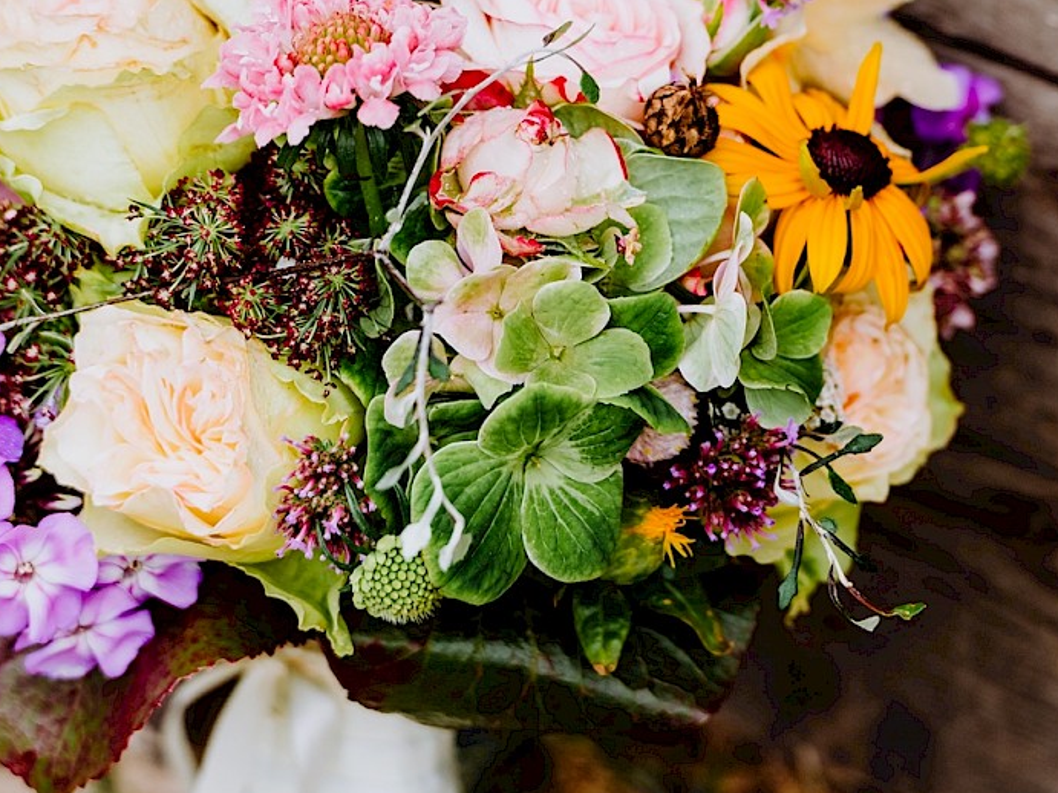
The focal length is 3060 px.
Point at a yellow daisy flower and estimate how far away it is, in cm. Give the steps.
Pixel: (830, 182)
Endpoints: (749, 78), (908, 302)
Size in the image = sqrt((908 - 749)^2 + (302 - 78)^2) = 275 px
Actual size ≈ 6.4 cm
Depth = focal length * actual size / size in the image = 3060 * 6.4 / 275 = 71.2 cm
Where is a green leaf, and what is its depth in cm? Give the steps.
Pixel: (556, 671)
Endpoints: (342, 680), (735, 662)
Size in the image = sqrt((735 - 342)^2 + (680 - 662)^2) = 393 px
Actual size ≈ 9.5 cm
Depth = focal length * actual size / size in the image = 3060 * 9.5 / 393 = 74.0 cm
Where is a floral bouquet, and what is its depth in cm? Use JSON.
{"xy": [385, 274], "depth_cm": 70.3}
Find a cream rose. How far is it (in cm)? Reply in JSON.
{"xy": [89, 69], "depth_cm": 69.8}
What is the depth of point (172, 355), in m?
0.70
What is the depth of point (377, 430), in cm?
70.0
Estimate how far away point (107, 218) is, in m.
0.72
